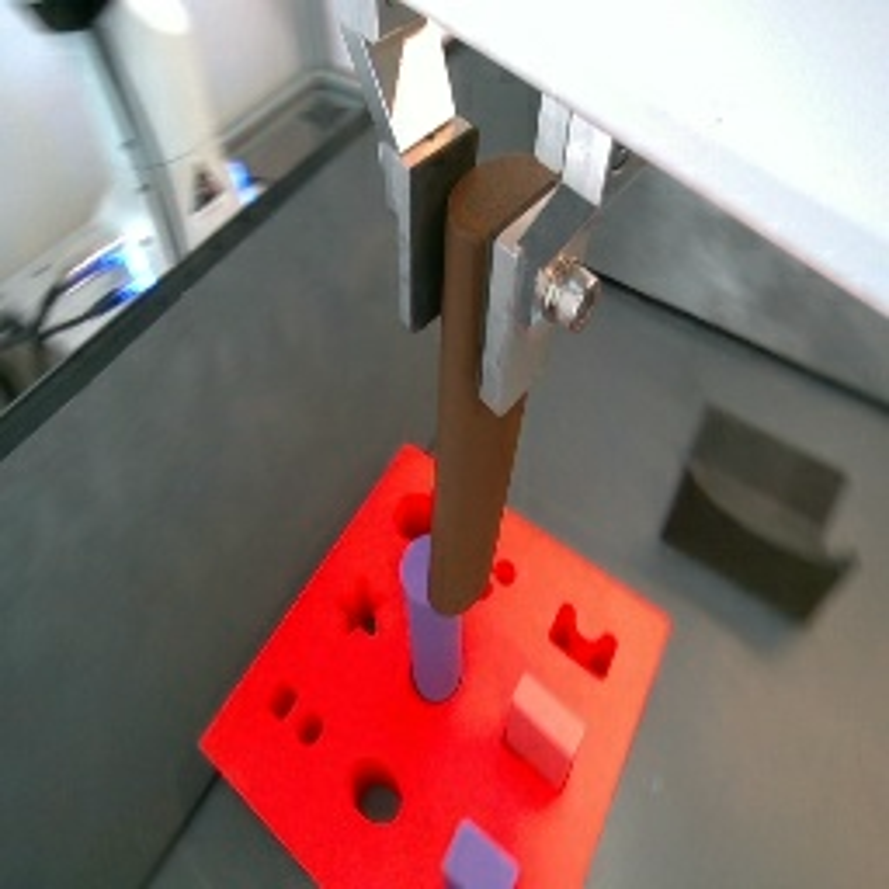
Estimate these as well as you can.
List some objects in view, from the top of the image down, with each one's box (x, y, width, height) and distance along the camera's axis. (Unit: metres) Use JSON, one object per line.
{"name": "black plastic part", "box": [663, 410, 191, 208], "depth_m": 0.475}
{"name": "red board with holes", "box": [201, 448, 469, 441], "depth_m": 0.350}
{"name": "purple block", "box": [399, 535, 63, 166], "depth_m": 0.308}
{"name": "pink rectangular block", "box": [504, 674, 83, 114], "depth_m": 0.298}

